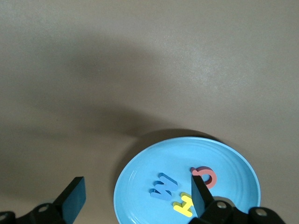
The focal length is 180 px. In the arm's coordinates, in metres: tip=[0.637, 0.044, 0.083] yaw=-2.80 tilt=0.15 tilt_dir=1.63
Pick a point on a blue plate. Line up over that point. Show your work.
Blue plate: pixel (233, 163)
Going straight down, the gripper lands at: (144, 140)
Offset right in the image ~ 0.121 m
Offset up in the image ~ -0.030 m
Image right, in the arm's axes = (cos(yaw), sin(yaw)) = (cos(-2.80), sin(-2.80)) = (-0.942, -0.335)
Image up, in the arm's axes = (-sin(yaw), cos(yaw)) = (0.335, -0.942)
Move = offset right * image right + offset up * image up = 0.121 * (-0.942, -0.335) + (-0.030) * (0.335, -0.942) = (-0.124, -0.012) m
Goal = tip + move = (0.637, 0.044) + (-0.124, -0.012) = (0.513, 0.032) m
Distance to move = sqrt((-0.124)**2 + (-0.012)**2) = 0.125 m
Lined up before the move (within 0.02 m)? 0.125 >= 0.02, so no
